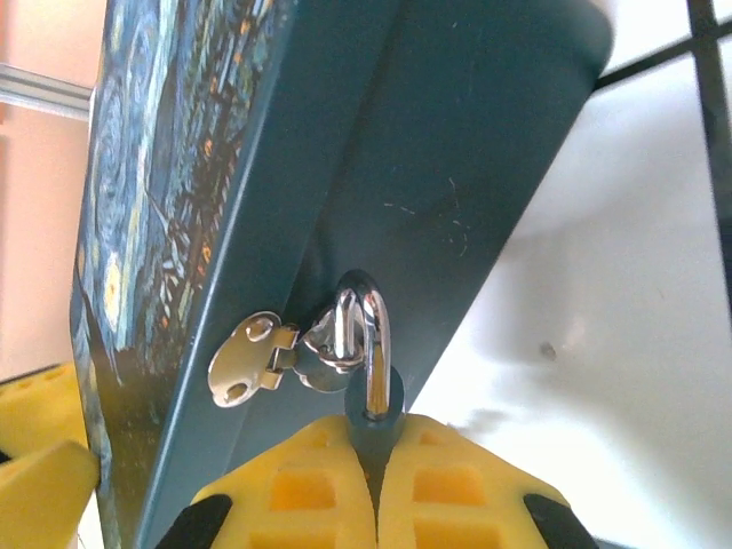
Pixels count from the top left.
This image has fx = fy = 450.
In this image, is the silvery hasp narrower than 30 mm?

yes

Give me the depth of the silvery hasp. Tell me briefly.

83 mm.

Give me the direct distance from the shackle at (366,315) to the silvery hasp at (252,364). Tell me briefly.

Straight line: 24 mm.

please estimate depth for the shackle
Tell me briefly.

75 mm, roughly.

